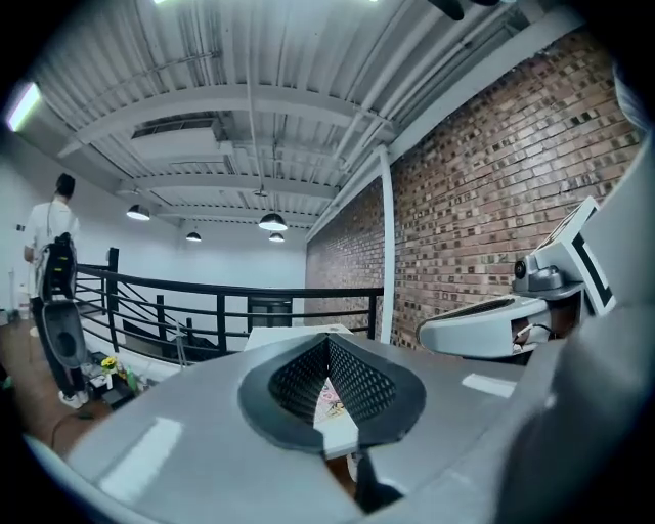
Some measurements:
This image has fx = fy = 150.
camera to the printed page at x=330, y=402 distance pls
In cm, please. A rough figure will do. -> 36 centimetres.
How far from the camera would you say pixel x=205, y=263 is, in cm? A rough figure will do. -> 495 centimetres.
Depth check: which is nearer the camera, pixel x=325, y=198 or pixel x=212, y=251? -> Pixel x=325, y=198.
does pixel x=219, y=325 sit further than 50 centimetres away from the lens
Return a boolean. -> True
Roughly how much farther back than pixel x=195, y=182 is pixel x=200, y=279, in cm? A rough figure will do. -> 248 centimetres.
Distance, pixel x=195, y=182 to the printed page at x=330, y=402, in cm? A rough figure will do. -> 388 centimetres.
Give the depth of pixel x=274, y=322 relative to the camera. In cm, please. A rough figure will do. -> 633 centimetres.
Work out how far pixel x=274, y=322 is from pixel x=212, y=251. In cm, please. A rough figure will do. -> 392 centimetres.
